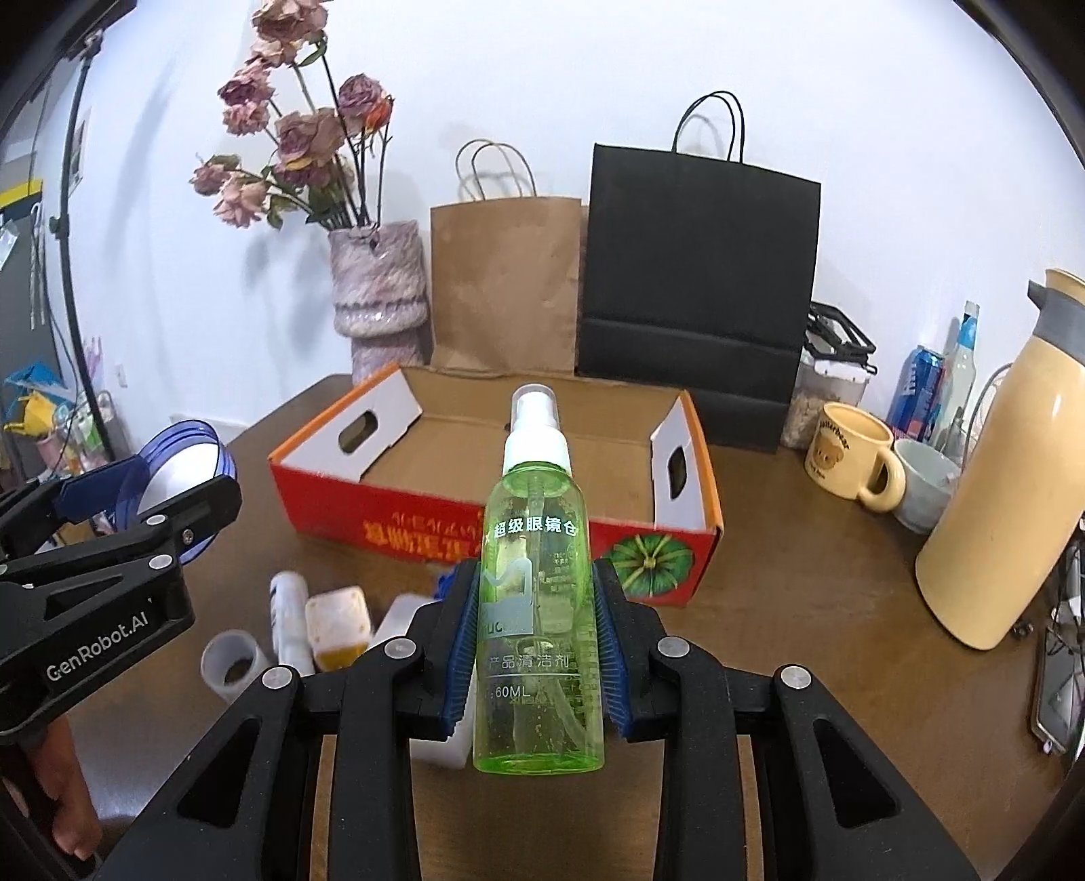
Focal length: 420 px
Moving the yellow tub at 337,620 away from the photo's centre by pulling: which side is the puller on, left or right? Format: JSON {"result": "left"}
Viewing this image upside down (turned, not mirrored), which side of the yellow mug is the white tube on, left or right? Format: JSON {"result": "right"}
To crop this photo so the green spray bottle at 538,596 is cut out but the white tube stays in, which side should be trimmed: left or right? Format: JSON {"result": "right"}
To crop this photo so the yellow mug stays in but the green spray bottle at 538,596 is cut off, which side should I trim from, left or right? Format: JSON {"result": "left"}
